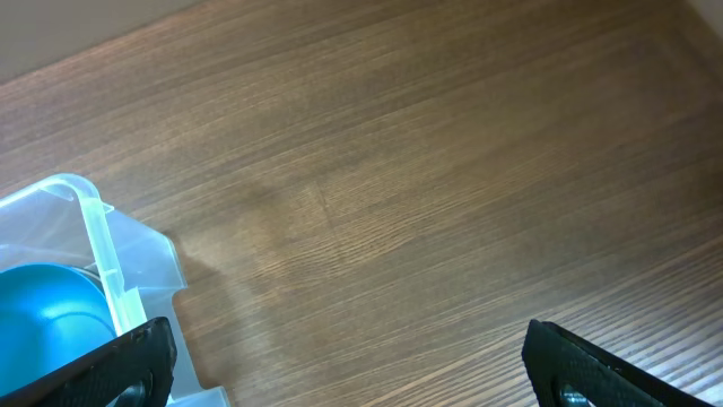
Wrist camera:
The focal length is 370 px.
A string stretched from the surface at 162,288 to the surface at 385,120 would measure 281 mm.
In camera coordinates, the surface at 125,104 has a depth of 431 mm.
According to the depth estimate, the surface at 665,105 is 398 mm from the camera.
